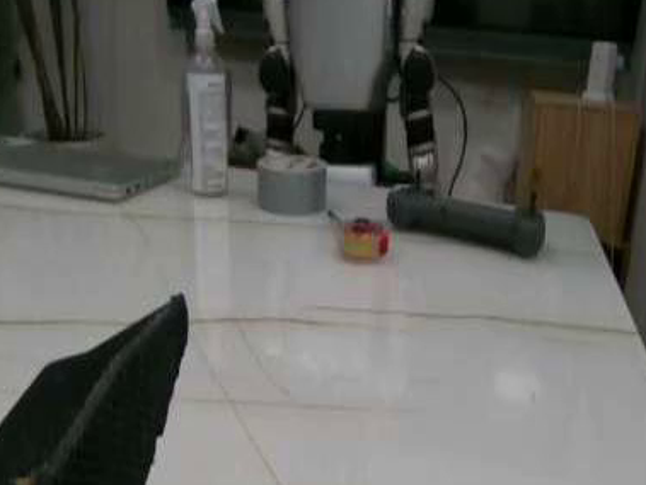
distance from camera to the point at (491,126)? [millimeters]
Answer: 2487 mm
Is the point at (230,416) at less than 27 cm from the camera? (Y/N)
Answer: N
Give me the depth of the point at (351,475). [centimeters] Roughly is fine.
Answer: 35 cm
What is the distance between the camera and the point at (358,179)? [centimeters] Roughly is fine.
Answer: 106 cm
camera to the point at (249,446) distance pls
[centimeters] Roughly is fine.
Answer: 37 cm
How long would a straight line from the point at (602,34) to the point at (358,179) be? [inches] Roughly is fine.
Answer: 63 in
